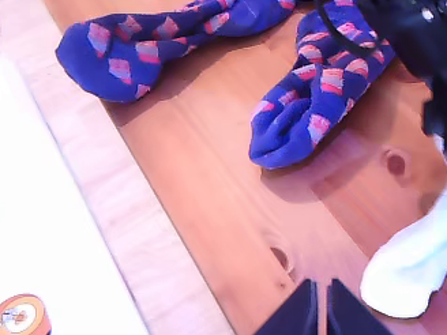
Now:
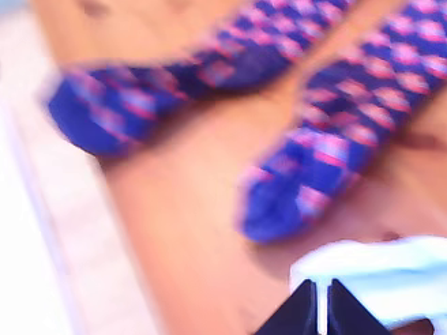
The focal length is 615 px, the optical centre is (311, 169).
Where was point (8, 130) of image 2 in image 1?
[21, 82]
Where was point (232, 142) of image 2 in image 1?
[237, 84]
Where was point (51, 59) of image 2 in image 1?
[52, 17]
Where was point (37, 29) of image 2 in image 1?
out of view
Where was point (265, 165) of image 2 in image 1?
[273, 98]
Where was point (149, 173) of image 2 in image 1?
[161, 116]
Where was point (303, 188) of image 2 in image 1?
[314, 118]
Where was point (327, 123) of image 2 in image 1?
[327, 60]
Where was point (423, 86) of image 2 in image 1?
hidden
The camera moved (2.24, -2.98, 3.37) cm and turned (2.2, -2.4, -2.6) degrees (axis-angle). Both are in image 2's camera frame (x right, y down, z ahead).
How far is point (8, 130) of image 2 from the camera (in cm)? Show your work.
Match in image 1: (21, 82)
Lens distortion: small
With the camera's turn undone = (21, 82) rotated by (-2.2, 2.4, 2.6) degrees = (57, 95)
Shift in x = 57 - 8 = 49 px
Pixels from centre = 57 - 311 = -254 px
Depth = (focal length × move right - pixels from centre × move ahead) / shift = (615 × 2.24 - (-254) × 3.37) / 49 = (1377.6 - (-855.98)) / 49 = 2233.58 / 49 = 45.6 cm
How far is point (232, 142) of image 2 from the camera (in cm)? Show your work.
Match in image 1: (237, 84)
Lens distortion: small
With the camera's turn undone = (237, 84) rotated by (-2.2, 2.4, 2.6) degrees = (267, 106)
Shift in y = 106 - 142 = -36 px
Pixels from centre = 106 - 169 = -63 px
Depth = (focal length × move down - pixels from centre × move ahead) / shift = (615 × (-2.98) - (-63) × 3.37) / (-36) = (-1832.7 - (-212.31)) / (-36) = -1620.39 / (-36) = 45.0 cm
